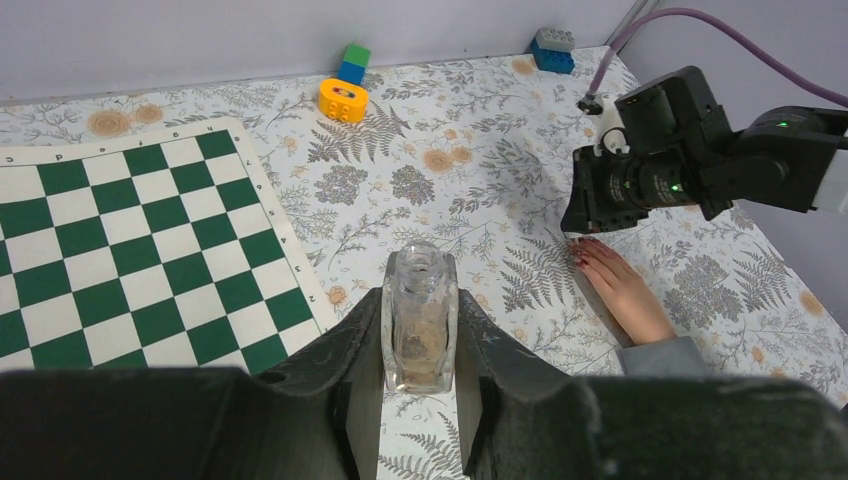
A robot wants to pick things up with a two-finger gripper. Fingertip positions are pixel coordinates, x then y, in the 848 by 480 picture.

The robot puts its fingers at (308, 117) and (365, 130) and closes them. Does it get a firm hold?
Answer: No

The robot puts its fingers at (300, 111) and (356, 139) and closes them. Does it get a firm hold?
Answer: No

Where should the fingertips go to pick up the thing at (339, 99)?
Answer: [[316, 94], [367, 118]]

